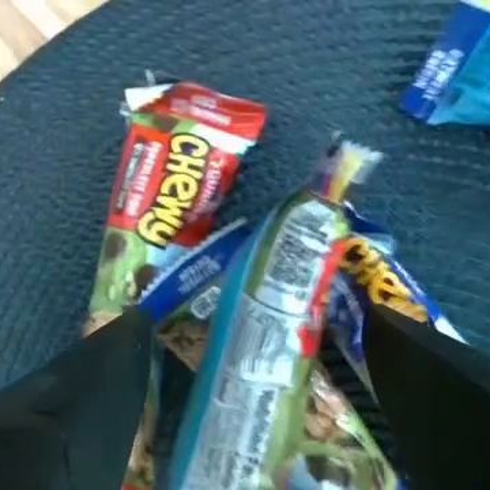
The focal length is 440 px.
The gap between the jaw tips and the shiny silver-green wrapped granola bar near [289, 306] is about 14 mm.
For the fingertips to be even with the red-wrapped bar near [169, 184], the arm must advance 29 mm.
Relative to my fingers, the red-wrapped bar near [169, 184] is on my left.
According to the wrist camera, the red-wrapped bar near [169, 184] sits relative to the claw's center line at 28 mm up.
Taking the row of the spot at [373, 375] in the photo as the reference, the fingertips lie above it.
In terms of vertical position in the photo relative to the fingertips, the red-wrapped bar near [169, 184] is further up.
